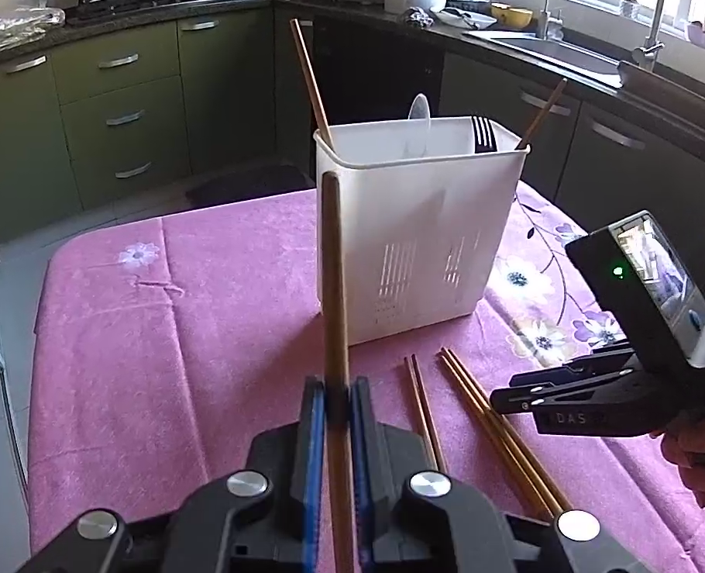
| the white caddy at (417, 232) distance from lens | 32 cm |
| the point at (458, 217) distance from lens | 32 cm |
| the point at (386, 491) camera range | 8 cm |
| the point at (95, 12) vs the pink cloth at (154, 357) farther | the point at (95, 12) |
